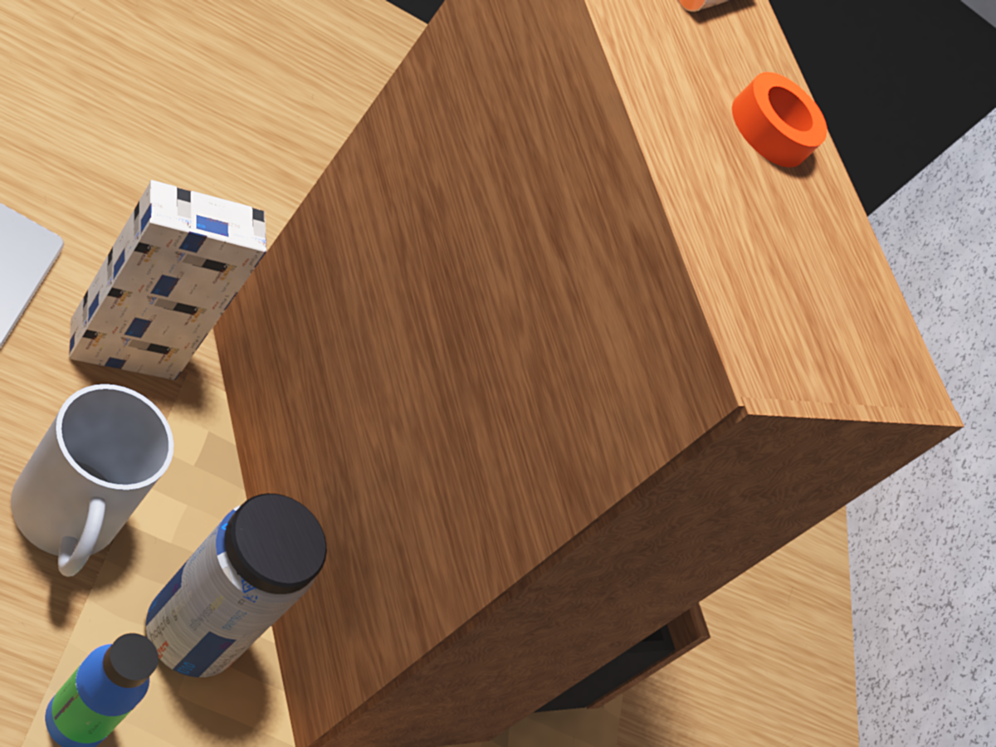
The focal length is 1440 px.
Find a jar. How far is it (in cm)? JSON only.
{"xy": [236, 584], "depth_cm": 89.5}
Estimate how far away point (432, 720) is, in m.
0.997
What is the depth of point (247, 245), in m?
0.991
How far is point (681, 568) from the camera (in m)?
0.846
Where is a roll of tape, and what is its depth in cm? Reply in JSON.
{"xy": [778, 119], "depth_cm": 78.7}
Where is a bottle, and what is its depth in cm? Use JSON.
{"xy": [101, 691], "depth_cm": 86.6}
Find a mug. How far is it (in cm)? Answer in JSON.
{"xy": [106, 451], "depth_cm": 101.5}
